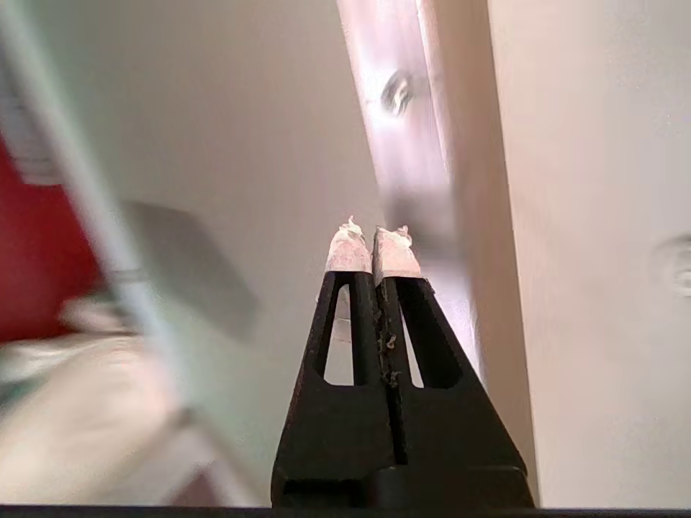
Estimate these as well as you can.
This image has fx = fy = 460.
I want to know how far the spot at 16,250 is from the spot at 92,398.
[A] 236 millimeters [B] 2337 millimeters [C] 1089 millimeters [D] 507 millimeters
[A]
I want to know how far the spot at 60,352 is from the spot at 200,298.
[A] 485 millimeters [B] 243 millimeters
[B]
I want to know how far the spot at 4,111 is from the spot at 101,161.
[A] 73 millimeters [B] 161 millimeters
[B]
